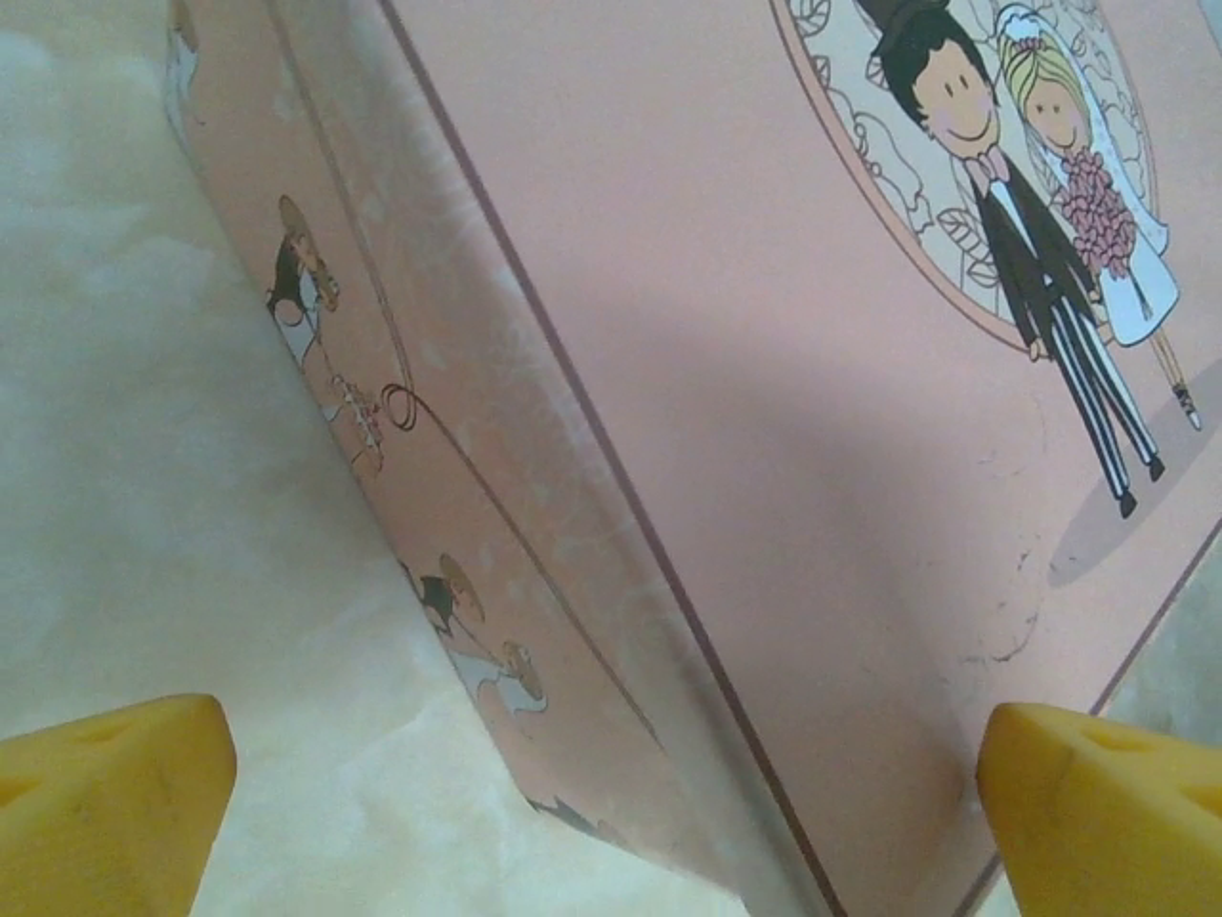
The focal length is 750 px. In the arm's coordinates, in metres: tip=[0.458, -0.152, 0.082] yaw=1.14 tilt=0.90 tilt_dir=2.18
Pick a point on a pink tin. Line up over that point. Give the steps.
Pink tin: pixel (764, 383)
Where the gripper would land: (604, 739)
Gap right in the image ≈ 0.008 m
Gap up in the image ≈ 0.042 m
Image right, in the arm's axes = (cos(yaw), sin(yaw)) = (cos(1.14), sin(1.14)) = (0.418, 0.909)
Image up, in the arm's axes = (-sin(yaw), cos(yaw)) = (-0.909, 0.418)
Move = gap right × image right + gap up × image up = 0.008 × (0.418, 0.909) + 0.042 × (-0.909, 0.418) = (-0.035, 0.025) m
New position = tip + move = (0.458, -0.152) + (-0.035, 0.025) = (0.423, -0.127) m
Length of the move = √((-0.035)² + 0.025²) = 0.043 m
Lined up to begin with (within 0.02 m)? 0.043 ≥ 0.02, so no
